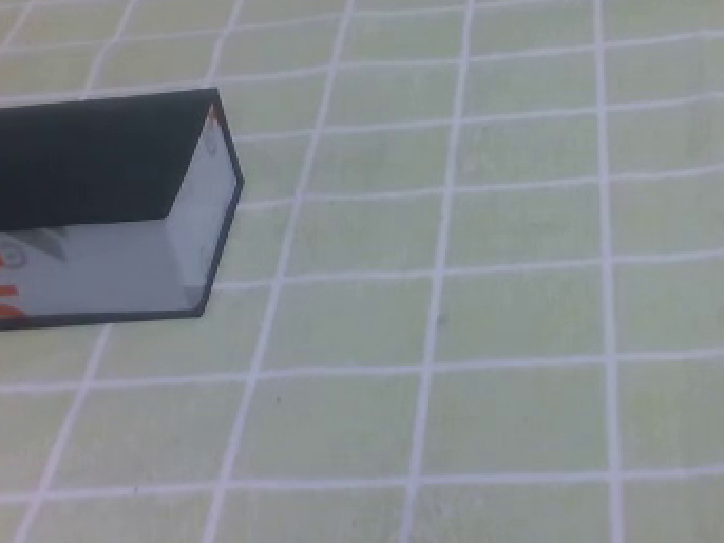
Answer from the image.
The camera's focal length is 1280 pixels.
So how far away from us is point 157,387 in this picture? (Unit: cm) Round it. 35cm
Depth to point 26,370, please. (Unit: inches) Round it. 14in
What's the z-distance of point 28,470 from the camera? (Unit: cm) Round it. 34cm
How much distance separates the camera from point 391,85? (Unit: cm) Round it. 45cm
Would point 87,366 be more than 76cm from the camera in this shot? no
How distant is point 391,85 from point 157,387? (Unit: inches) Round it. 6in
